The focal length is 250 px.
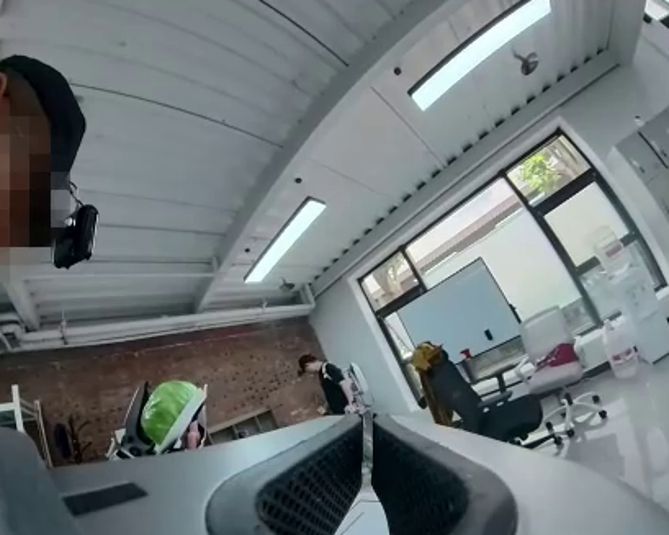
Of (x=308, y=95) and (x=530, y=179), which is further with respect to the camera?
(x=530, y=179)

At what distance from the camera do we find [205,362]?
2.776 meters

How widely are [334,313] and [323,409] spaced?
1524mm

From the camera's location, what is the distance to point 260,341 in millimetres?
3468

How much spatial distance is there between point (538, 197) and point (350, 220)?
2244 millimetres

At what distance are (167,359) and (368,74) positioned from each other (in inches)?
128.70

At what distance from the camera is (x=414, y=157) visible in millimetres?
2365

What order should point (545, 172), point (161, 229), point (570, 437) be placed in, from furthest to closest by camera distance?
point (545, 172)
point (161, 229)
point (570, 437)

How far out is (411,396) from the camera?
3.102 metres

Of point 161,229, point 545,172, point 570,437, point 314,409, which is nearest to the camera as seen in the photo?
point 570,437

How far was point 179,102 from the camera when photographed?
1176 mm

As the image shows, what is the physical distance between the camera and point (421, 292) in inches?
125.78

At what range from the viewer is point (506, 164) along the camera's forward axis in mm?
2457

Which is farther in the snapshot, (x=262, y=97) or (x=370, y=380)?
(x=370, y=380)

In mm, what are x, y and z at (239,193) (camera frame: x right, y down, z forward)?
(-775, -605, 1969)

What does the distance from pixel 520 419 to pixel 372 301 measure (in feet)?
9.055

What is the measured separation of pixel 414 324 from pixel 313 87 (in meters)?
2.421

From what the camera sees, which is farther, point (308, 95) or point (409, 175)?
point (409, 175)

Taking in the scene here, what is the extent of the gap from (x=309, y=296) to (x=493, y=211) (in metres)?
2.955

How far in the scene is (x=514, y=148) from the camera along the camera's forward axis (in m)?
2.226

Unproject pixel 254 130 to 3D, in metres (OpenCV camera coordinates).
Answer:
(-0.542, -0.917, 1.549)

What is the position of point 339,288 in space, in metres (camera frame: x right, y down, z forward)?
(0.075, 0.334, 3.887)

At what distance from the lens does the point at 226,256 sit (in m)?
2.281
